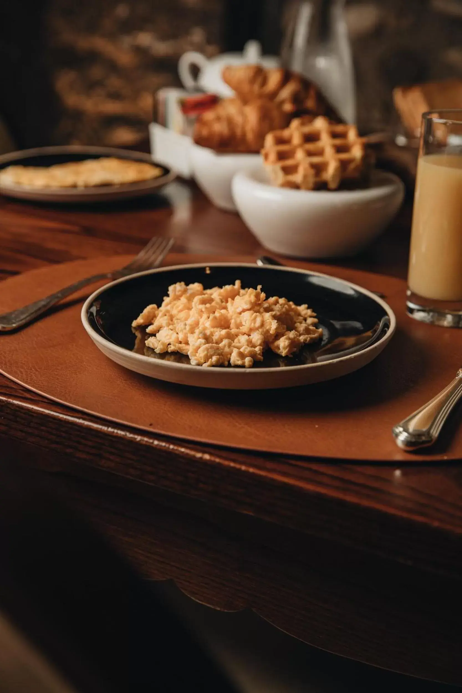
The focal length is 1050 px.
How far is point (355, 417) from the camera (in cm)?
63.9
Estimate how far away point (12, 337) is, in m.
0.726
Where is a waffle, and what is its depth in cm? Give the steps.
Pixel: (314, 154)
Edges: (262, 156), (364, 152)
Apparent size = sqrt((364 - 262)**2 + (156 - 152)**2) = 102 px
True size ~ 9.2 cm
Distance from the camera = focal length * true size / apparent size = 1050 * 9.2 / 102 = 94.7 cm
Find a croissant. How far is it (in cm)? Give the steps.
Pixel: (278, 89)
Edges: (223, 71), (338, 116)
Apparent size = sqrt((338 - 223)**2 + (116 - 71)**2) = 123 px
True size ~ 12.9 cm
Distance from the camera = focal length * true size / apparent size = 1050 * 12.9 / 123 = 110.1 cm
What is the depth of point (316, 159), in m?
0.939
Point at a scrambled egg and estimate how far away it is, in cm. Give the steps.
Pixel: (227, 324)
Edges: (133, 321), (321, 330)
Apparent size = sqrt((321 - 133)**2 + (330 - 321)**2) = 188 px
True size ~ 12.5 cm
Distance from the camera = focal length * true size / apparent size = 1050 * 12.5 / 188 = 69.8 cm
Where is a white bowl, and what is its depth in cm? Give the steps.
Pixel: (315, 213)
Edges: (239, 212), (394, 215)
Apparent size = sqrt((394 - 239)**2 + (215 - 212)**2) = 155 px
True size ~ 13.9 cm
Distance from the camera = focal length * true size / apparent size = 1050 * 13.9 / 155 = 94.2 cm
